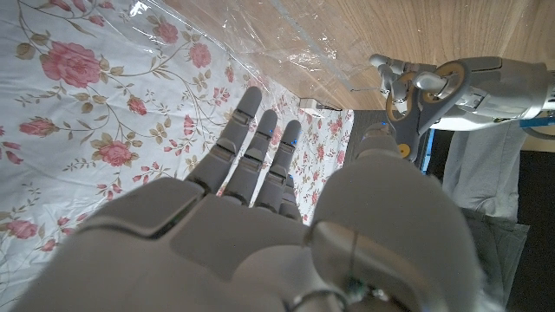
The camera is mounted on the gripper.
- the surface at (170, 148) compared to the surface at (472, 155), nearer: The surface at (170, 148).
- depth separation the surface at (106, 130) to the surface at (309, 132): 56.1 centimetres.
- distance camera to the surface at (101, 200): 45.5 centimetres.
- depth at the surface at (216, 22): 48.5 centimetres.
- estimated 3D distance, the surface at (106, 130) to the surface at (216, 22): 35.6 centimetres.
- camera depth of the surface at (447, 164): 119.7 centimetres.
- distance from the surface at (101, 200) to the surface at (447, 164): 163.7 centimetres.
